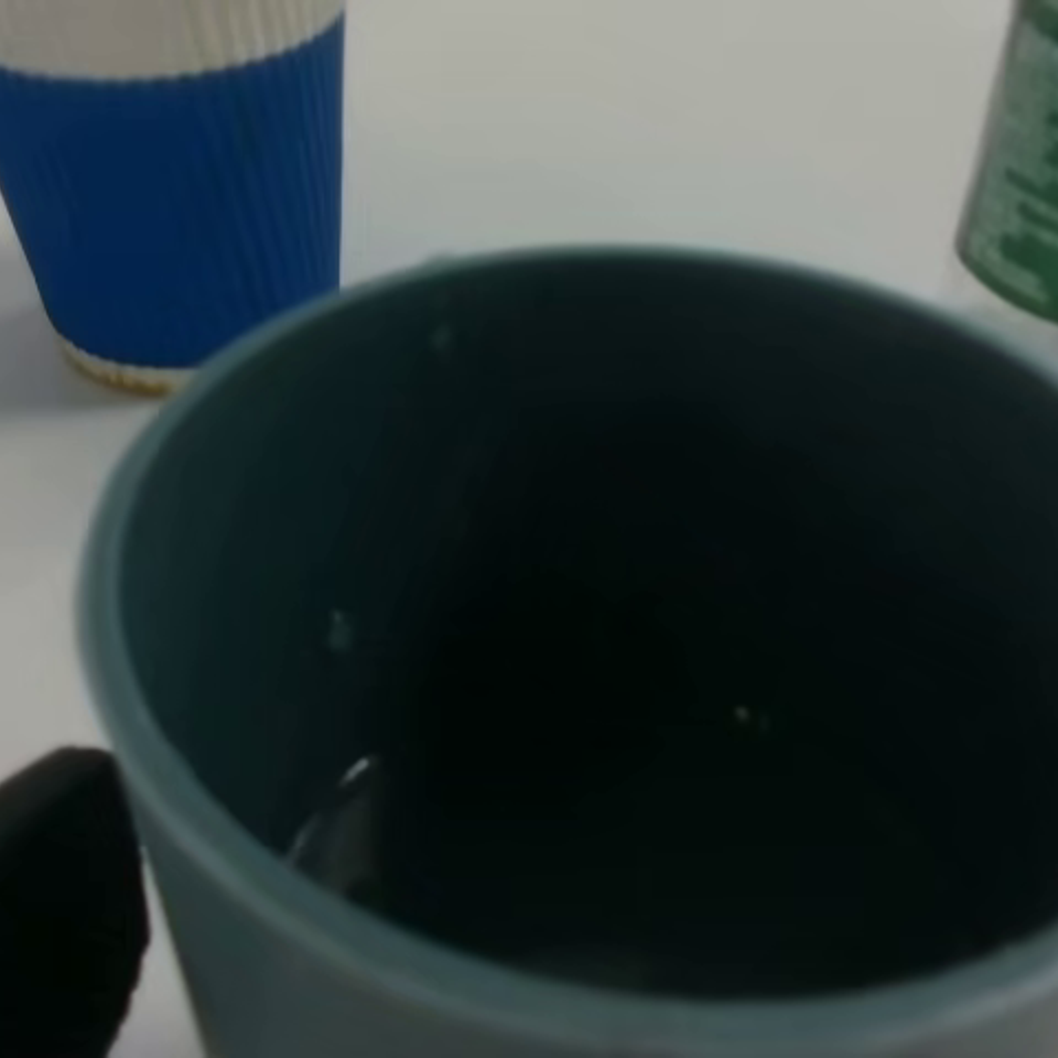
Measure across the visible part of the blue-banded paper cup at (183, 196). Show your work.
True size ≈ 6.7 cm
Opposite edges: (3, 196), (340, 196)
Size in pixels = 340 - 3 = 337 px
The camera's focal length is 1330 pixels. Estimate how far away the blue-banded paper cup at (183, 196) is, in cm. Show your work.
Distance from the camera = focal length · true size / size in pixels = 1330 · 6.7 / 337 = 26.4 cm
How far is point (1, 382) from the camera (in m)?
0.30
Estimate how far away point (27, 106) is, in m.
0.25
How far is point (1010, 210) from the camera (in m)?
0.30
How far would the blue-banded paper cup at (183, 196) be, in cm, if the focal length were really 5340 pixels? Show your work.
Distance from the camera = focal length · true size / size in pixels = 5340 · 6.7 / 337 = 106.2 cm
